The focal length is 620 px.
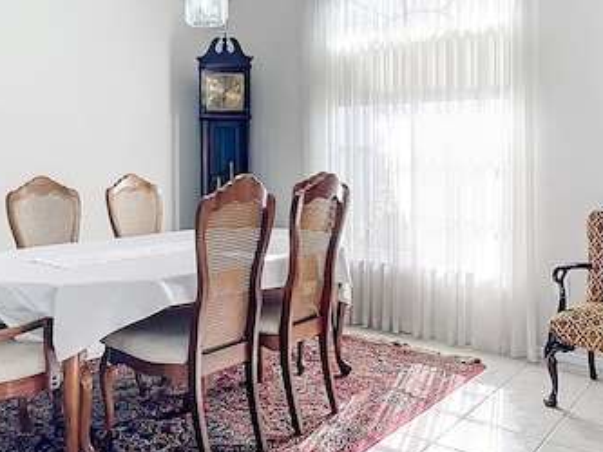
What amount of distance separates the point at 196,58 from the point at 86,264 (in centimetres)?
304

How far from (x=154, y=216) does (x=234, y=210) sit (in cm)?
172

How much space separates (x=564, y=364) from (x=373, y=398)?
53.9 inches

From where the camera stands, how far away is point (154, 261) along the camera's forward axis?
257 centimetres

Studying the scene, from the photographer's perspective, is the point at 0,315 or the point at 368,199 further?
the point at 368,199

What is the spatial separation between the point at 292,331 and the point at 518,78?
2201 millimetres

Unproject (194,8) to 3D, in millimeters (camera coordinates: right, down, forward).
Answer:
(-548, -1122, 3042)

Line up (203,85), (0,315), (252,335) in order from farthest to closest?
(203,85) > (252,335) > (0,315)

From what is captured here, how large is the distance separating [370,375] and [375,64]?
83.5 inches

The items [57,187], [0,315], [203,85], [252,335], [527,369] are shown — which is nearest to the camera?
[0,315]

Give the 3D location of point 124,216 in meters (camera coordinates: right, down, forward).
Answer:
(-1.08, -0.06, 3.63)

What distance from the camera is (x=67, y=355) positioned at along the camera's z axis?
2.01 meters

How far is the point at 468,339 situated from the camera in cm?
429

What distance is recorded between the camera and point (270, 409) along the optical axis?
9.92ft

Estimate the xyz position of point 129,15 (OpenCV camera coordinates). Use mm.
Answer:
(-1307, -1610, 4441)

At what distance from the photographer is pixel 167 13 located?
4.75 m

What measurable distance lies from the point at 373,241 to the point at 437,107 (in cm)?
104

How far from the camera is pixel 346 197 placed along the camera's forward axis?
9.65ft

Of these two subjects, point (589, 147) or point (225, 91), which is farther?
point (225, 91)

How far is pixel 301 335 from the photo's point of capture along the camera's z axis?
2.86 m

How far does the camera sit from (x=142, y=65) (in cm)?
457

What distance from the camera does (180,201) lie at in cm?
499

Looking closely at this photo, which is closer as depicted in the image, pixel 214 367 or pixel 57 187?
pixel 214 367
